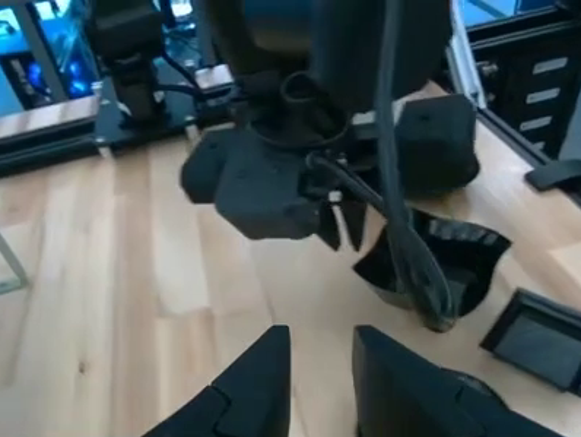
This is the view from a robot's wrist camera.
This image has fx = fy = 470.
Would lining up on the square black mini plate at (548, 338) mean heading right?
yep

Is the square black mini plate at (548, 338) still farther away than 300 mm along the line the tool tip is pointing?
nope

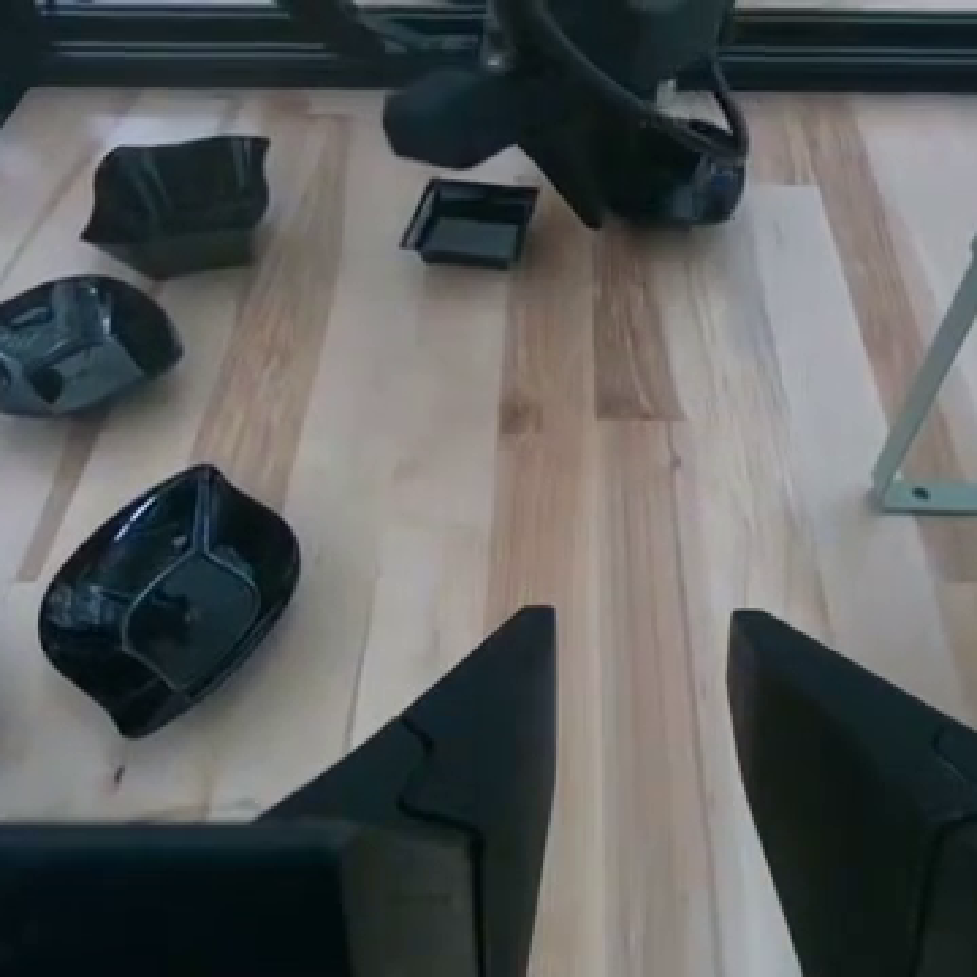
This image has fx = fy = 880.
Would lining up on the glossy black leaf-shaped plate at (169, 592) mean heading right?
nope

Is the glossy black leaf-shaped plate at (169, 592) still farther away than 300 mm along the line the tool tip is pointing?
nope

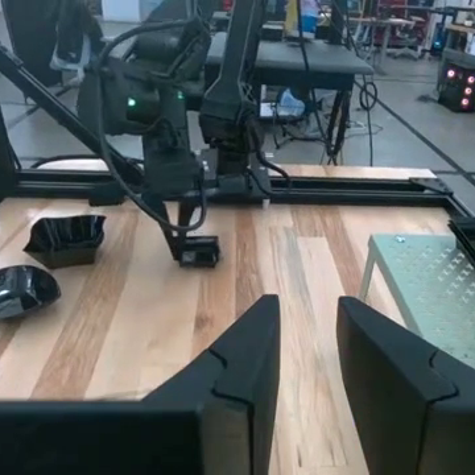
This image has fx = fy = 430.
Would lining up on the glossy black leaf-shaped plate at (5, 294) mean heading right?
nope

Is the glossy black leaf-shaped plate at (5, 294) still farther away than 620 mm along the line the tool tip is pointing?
nope

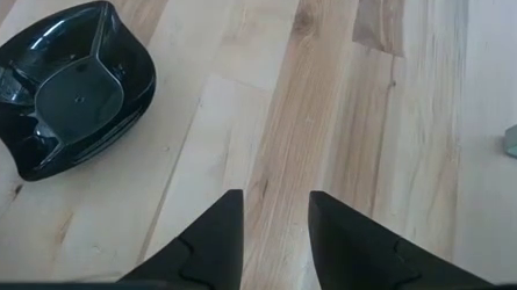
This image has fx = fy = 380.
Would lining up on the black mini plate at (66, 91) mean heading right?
nope

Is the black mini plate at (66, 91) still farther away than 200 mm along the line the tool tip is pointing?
nope

